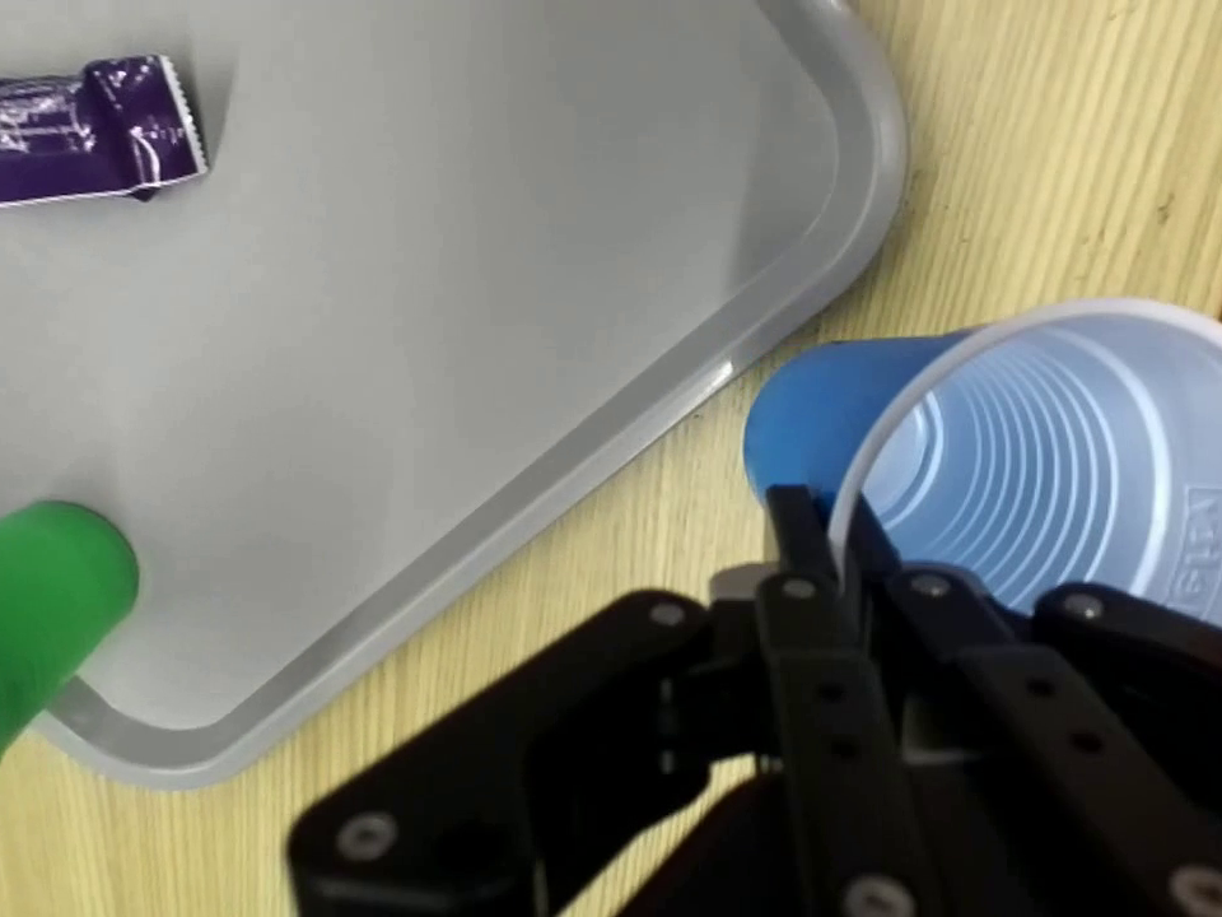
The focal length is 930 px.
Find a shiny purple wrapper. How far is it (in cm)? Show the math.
Pixel: (52, 138)
Edges: (6, 80), (16, 205)
Span in pixels = √((16 − 6)² + (205 − 80)²) = 125 px
Actual span ≈ 3.9 cm
Depth = focal length × actual span / span in pixels = 930 × 3.9 / 125 = 29.0 cm
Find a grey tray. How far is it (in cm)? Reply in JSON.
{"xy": [323, 361], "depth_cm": 34.1}
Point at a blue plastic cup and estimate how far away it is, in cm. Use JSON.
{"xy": [1071, 443], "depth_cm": 20.5}
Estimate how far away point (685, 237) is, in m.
0.318
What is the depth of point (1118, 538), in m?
0.190
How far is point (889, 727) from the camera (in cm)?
9.4
